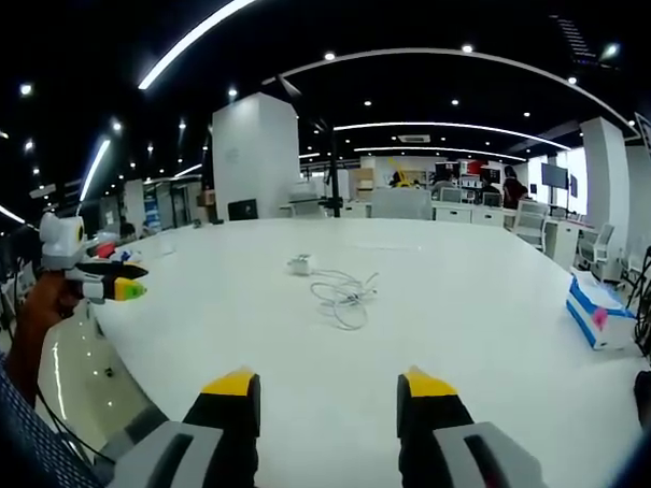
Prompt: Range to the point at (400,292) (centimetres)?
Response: 35.0 centimetres

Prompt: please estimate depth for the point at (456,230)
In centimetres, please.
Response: 85.2 centimetres

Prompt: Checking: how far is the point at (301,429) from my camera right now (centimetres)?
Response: 13.0 centimetres

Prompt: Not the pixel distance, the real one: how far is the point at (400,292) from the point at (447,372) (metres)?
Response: 0.185 metres

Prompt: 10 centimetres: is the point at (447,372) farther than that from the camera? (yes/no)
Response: Yes

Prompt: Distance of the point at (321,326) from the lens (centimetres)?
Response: 27.5 centimetres

